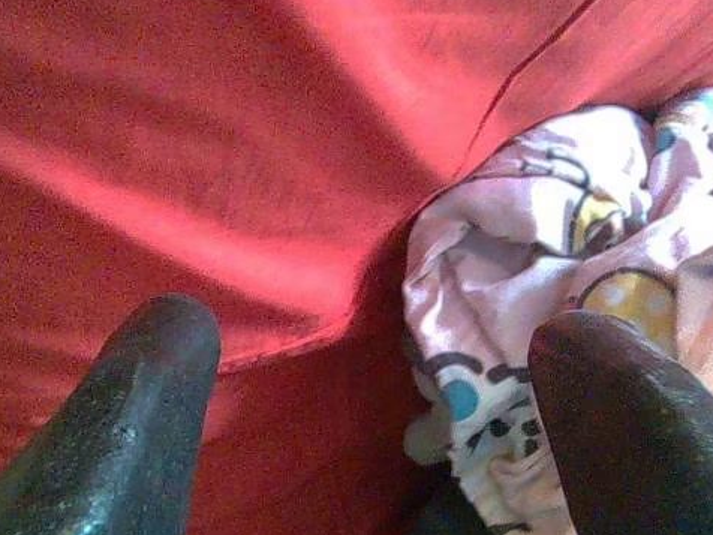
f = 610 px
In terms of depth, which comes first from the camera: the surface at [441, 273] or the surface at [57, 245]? The surface at [57, 245]
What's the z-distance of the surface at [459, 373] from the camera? ~36.5 cm
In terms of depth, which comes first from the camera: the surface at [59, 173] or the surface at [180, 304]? The surface at [180, 304]
